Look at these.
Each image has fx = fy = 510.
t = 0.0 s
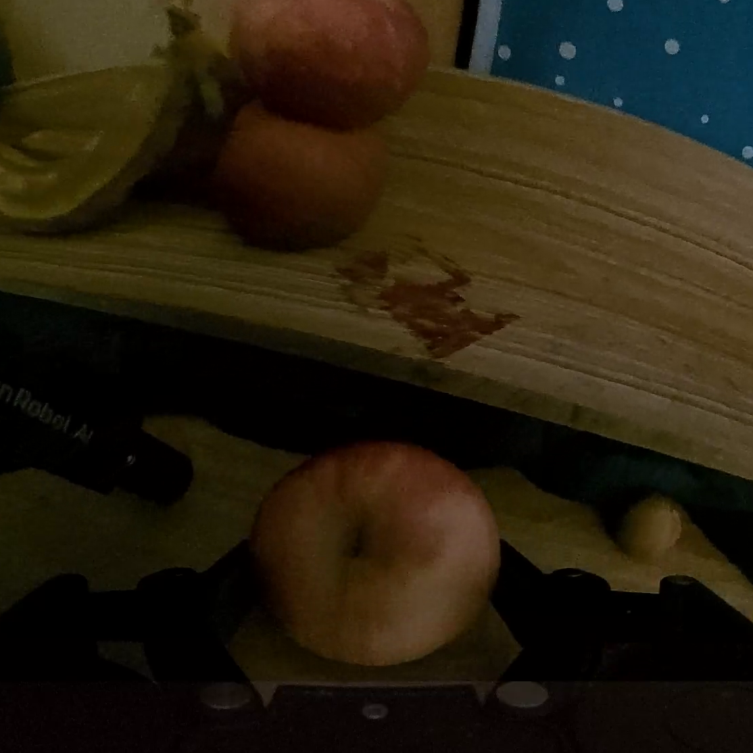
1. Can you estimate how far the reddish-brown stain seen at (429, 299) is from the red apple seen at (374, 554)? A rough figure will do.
10 centimetres.
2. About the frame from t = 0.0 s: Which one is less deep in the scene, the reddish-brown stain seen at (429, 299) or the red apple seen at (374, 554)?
The red apple.
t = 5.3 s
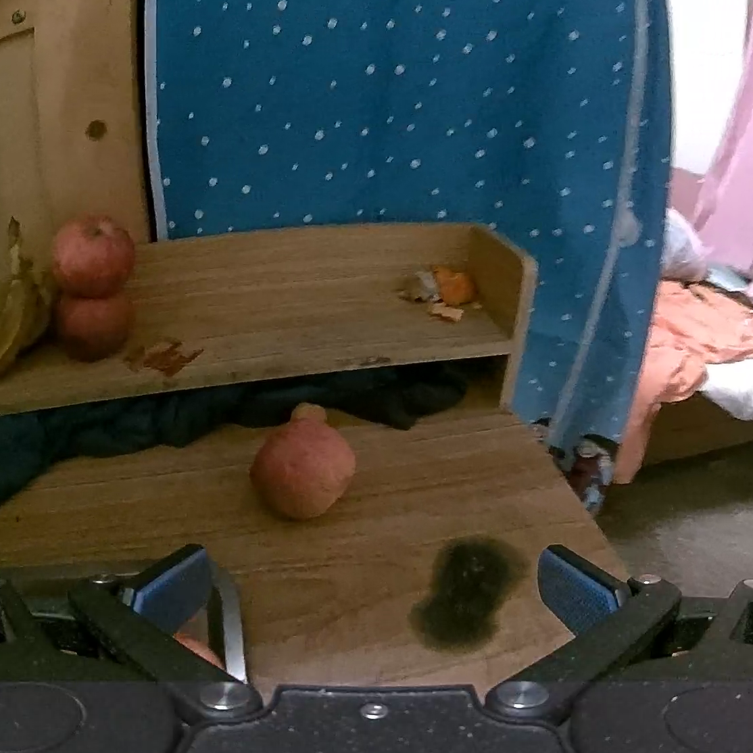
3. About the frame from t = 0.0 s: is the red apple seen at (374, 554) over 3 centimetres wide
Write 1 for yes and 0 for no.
1
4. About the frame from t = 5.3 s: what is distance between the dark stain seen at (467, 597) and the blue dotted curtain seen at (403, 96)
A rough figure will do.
39 centimetres.
